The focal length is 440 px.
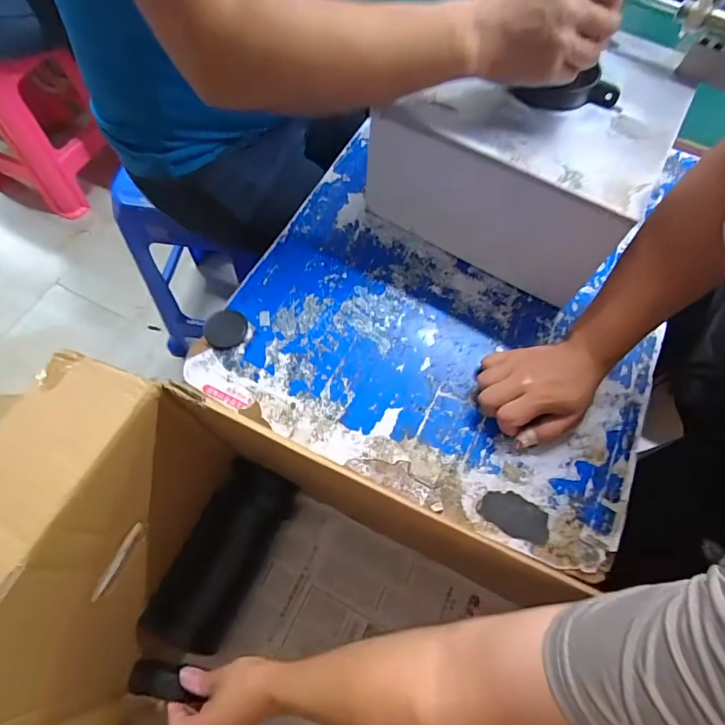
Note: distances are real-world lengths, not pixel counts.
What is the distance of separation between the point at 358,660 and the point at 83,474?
0.31m

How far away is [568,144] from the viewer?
45.5cm

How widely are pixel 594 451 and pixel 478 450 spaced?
12.8 cm

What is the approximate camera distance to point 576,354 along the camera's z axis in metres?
0.48

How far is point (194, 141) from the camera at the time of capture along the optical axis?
0.63m

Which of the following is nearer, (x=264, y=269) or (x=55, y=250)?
(x=264, y=269)

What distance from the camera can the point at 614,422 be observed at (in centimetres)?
49.7

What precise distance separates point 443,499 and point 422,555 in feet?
1.03

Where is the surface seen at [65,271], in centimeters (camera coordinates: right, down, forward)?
(-95.7, -29.2, 140.8)

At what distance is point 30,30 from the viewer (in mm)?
1066

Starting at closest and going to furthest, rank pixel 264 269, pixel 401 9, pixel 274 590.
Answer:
pixel 401 9 < pixel 264 269 < pixel 274 590

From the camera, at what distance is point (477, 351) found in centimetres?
52.5

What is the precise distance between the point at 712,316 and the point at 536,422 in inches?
12.91

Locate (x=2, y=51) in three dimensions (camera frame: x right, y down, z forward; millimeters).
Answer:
(-886, -766, 1076)

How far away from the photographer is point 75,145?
1312mm

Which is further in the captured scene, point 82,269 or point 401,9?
point 82,269

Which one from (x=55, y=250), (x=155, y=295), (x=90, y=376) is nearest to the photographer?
(x=90, y=376)

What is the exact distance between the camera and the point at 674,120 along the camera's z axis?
1.568 feet

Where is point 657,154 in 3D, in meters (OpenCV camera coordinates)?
(0.306, -0.216, 0.453)

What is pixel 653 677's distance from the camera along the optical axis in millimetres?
228

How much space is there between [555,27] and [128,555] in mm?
703

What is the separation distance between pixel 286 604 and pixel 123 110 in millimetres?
765

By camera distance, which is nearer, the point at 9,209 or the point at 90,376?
the point at 90,376
